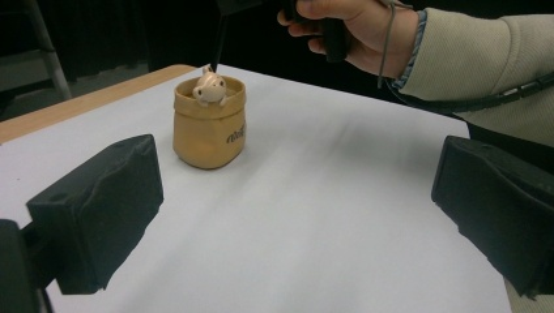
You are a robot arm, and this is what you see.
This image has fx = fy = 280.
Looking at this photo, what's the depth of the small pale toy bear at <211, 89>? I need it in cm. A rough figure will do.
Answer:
26 centimeters
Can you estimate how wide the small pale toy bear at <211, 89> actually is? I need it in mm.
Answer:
26 millimeters
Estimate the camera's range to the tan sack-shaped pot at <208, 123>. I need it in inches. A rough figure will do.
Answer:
11 inches
